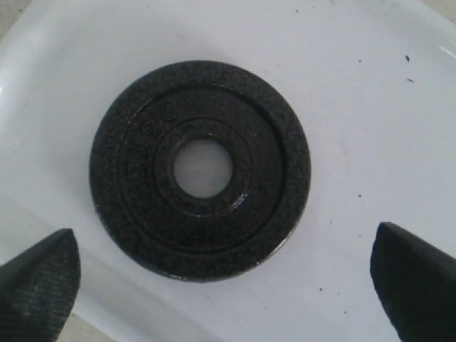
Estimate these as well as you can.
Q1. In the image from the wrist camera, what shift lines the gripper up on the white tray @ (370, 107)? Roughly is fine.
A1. right 7 centimeters; up 3 centimeters

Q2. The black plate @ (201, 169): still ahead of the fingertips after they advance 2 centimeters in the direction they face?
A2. yes

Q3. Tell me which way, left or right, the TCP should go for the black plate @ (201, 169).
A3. left

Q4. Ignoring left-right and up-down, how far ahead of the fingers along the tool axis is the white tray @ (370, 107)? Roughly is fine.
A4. 6 centimeters

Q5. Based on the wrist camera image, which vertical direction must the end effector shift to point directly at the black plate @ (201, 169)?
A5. up

